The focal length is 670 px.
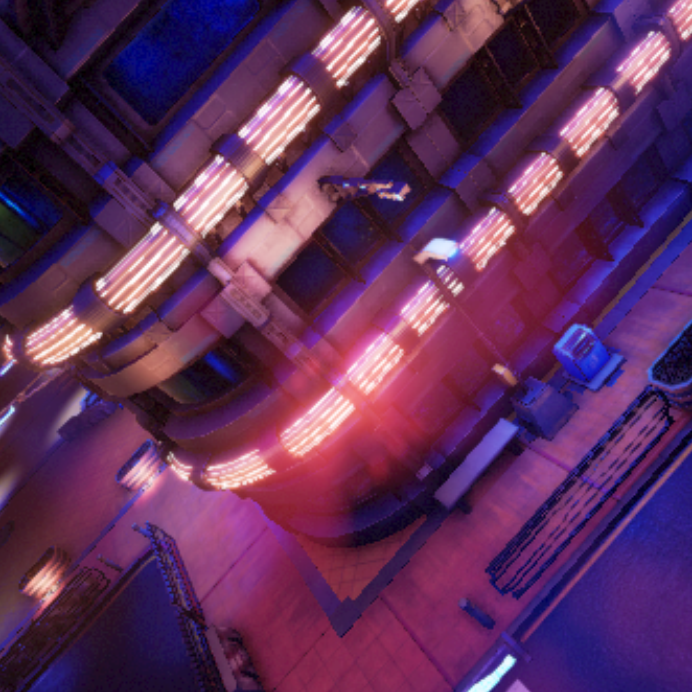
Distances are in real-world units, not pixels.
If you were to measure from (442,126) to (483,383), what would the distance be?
6175mm

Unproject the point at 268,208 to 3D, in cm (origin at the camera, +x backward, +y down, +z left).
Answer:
(-1279, -250, 145)

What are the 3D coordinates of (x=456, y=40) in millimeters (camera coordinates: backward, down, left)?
(-13651, -5832, -2144)

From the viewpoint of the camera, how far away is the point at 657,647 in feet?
36.4

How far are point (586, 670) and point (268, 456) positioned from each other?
23.8 feet

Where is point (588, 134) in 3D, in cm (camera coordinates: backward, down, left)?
(-1450, -431, -505)

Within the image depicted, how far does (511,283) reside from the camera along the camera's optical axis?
51.6ft

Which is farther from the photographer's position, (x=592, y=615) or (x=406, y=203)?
(x=406, y=203)

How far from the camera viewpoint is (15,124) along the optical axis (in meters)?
10.7

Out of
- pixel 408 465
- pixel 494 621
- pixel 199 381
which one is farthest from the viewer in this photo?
pixel 408 465

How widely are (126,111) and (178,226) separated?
2337 millimetres

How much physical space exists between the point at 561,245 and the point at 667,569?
8.26 metres

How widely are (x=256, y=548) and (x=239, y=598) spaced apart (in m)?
1.62

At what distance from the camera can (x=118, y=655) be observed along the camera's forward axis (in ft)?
69.9

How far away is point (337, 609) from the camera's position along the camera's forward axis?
16077mm

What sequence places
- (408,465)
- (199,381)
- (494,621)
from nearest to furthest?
(494,621) < (199,381) < (408,465)

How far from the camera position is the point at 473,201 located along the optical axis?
574 inches

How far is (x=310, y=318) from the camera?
14414mm

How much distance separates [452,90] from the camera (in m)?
14.7

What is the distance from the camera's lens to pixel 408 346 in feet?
45.5

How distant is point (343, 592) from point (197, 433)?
556cm

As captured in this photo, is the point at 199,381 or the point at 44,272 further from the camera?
the point at 199,381

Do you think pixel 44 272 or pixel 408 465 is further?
pixel 408 465
